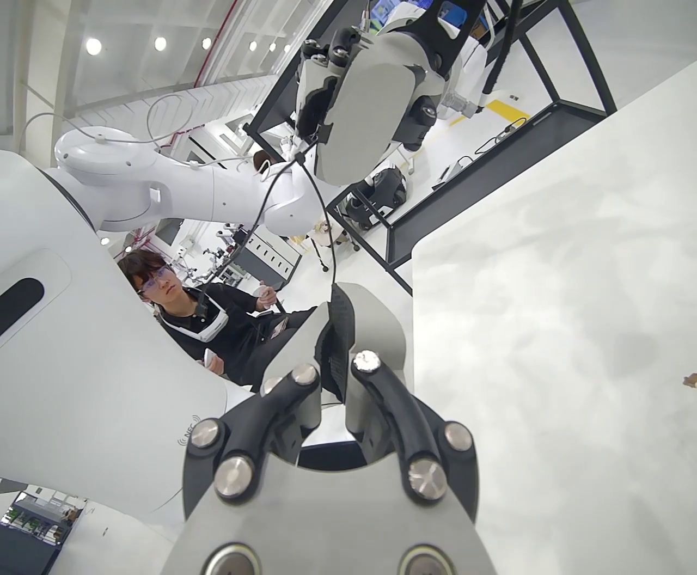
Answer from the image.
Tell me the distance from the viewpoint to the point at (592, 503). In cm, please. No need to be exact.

around 17 cm

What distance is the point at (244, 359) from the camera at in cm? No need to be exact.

around 107 cm

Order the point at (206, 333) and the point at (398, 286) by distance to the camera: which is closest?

the point at (206, 333)

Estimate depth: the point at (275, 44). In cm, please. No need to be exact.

around 439 cm

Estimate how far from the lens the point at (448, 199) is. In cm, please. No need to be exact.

around 95 cm

